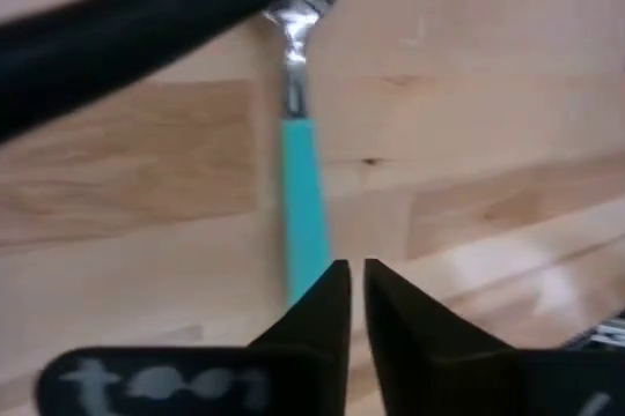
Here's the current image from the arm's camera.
* **the spoon near (299,198) along-axis offset from the gripper tips (m):** 0.040
* **required lateral move for the spoon near (299,198):** left
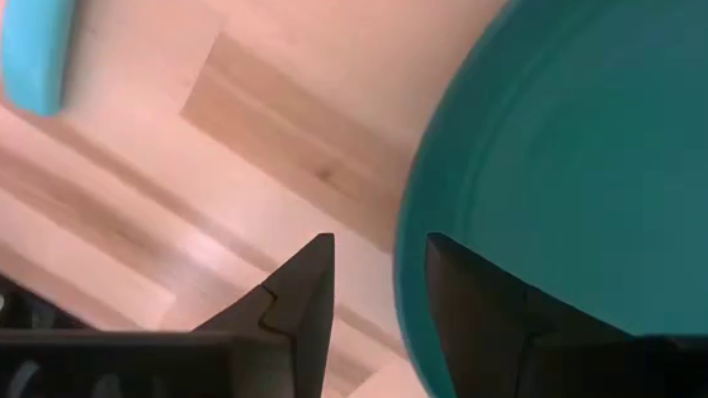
* **the round green plate near (593,137) along-axis offset from the gripper tips (m):** 0.030
* **required lateral move for the round green plate near (593,137):** right
